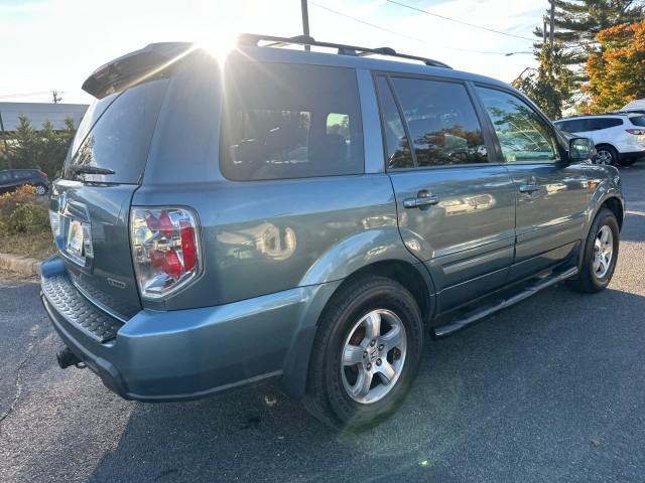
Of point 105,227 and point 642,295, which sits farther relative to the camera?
point 642,295

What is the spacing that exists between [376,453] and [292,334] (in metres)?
0.77

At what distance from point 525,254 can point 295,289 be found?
6.90 feet

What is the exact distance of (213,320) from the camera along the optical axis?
1.94m

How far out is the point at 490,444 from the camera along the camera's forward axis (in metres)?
2.41

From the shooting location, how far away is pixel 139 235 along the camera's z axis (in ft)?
6.44

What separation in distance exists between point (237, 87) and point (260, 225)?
65 cm

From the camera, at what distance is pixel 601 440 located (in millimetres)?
2400

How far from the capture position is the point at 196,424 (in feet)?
8.85

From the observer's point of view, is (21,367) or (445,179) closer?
(445,179)

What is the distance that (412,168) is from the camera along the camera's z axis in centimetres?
272

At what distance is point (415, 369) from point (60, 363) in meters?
1.95

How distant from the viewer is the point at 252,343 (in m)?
2.07

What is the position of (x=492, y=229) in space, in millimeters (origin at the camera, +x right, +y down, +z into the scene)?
(1109, -76, 3160)

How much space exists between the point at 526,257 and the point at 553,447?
1.53m

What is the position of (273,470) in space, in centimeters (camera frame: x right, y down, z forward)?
(-23, 108, 229)

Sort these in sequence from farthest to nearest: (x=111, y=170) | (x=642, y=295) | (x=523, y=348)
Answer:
(x=642, y=295) > (x=523, y=348) > (x=111, y=170)

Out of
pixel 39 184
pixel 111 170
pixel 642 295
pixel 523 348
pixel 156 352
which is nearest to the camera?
pixel 156 352

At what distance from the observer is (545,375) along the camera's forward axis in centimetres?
304

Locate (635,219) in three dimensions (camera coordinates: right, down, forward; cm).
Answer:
(490, -34, 757)

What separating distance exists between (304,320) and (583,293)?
11.0 ft

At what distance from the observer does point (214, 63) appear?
213 cm

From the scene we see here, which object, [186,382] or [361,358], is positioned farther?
[361,358]
